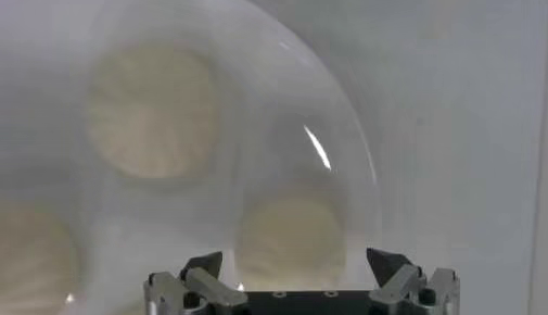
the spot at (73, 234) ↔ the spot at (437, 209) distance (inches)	10.9
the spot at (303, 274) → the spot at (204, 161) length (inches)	4.3
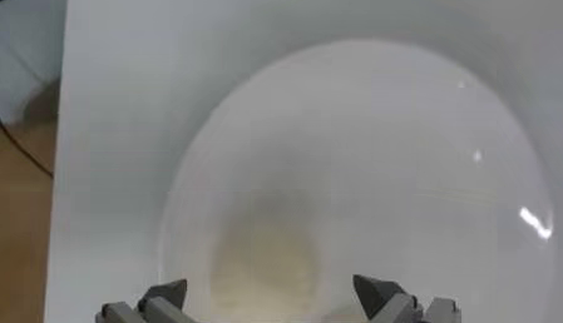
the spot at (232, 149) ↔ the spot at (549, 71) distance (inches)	11.2
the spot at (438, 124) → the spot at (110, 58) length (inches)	10.1
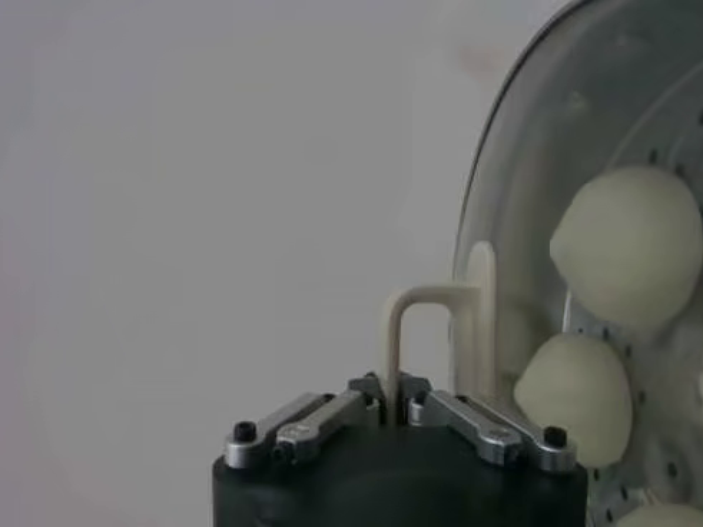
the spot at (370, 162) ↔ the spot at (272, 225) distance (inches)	5.4
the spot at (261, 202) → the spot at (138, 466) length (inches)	12.9
